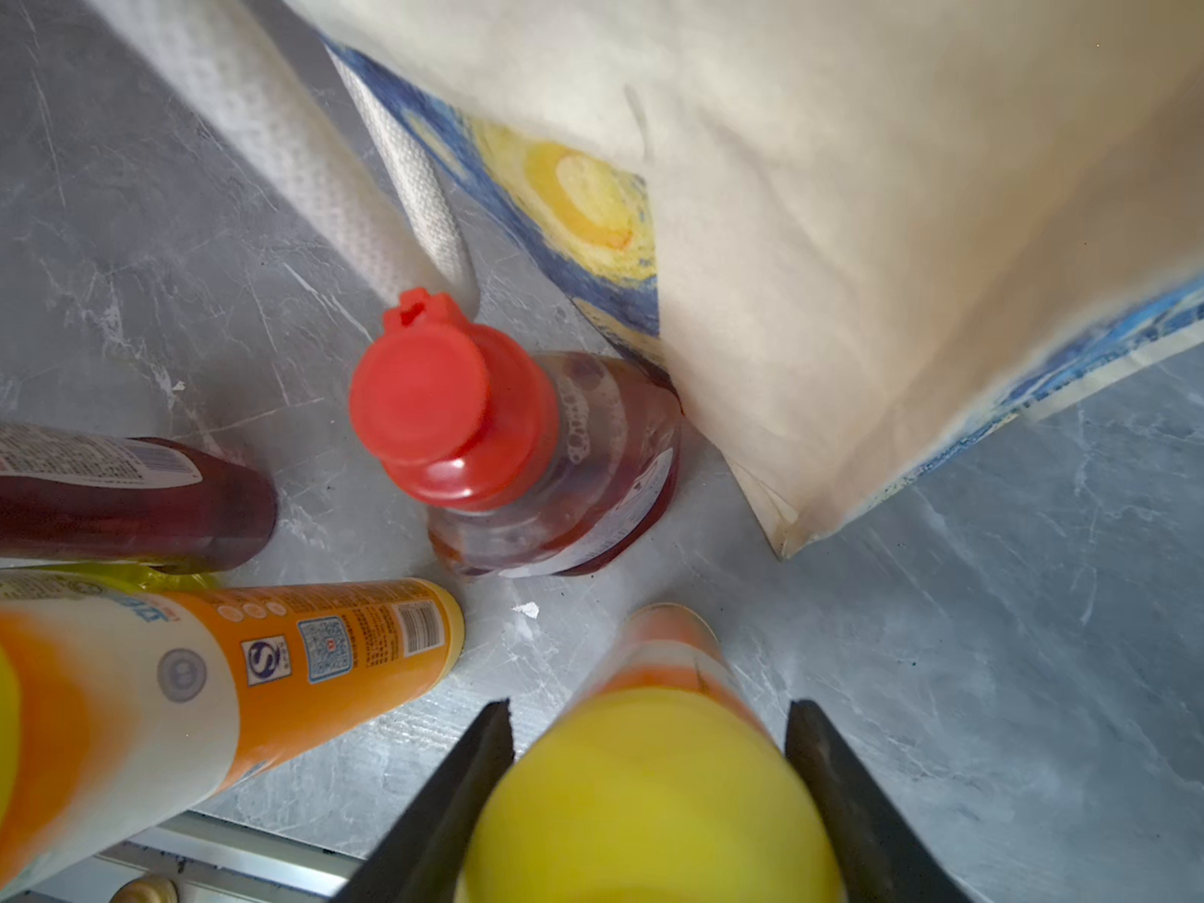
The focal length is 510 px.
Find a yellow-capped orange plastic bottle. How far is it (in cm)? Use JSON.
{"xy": [122, 697], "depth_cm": 10.2}
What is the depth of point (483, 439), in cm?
7.7
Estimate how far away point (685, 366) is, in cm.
14.6
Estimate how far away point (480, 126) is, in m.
0.105
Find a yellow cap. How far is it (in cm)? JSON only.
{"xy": [649, 841], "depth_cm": 6.2}
